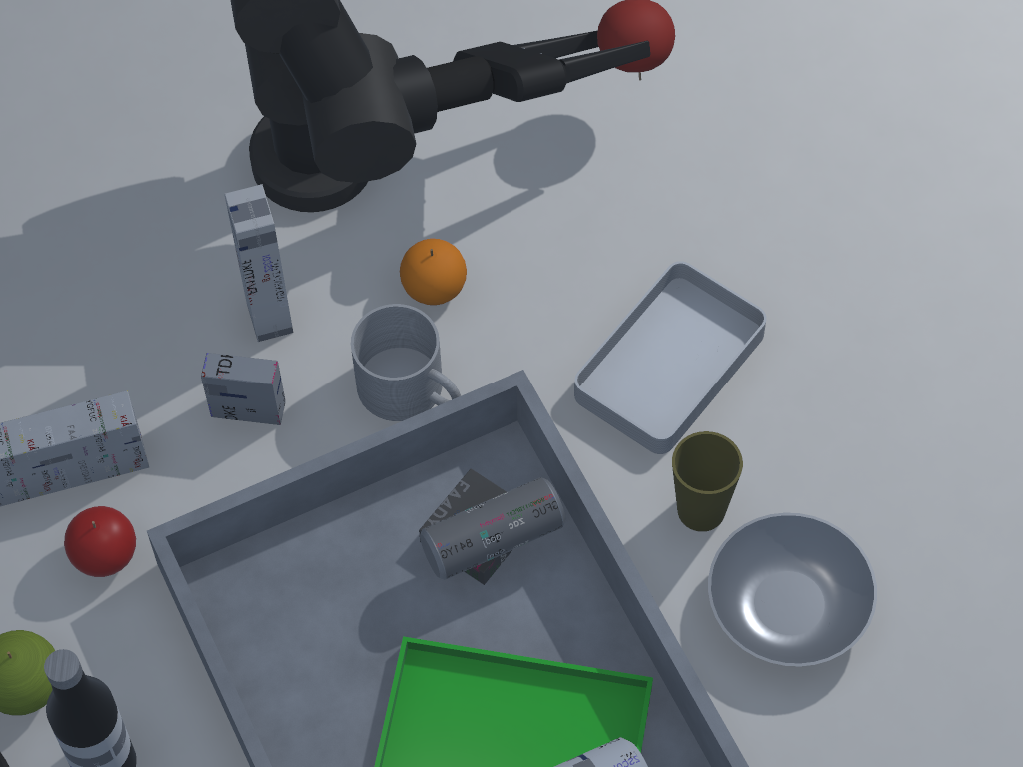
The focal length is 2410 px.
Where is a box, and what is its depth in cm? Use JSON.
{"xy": [259, 262], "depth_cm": 236.2}
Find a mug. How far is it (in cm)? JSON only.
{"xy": [398, 363], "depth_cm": 246.8}
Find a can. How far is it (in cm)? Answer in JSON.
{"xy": [493, 528], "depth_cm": 228.8}
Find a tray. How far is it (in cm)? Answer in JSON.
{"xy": [669, 357], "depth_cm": 246.9}
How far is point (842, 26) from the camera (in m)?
2.680
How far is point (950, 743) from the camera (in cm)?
226.1
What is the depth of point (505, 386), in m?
2.371
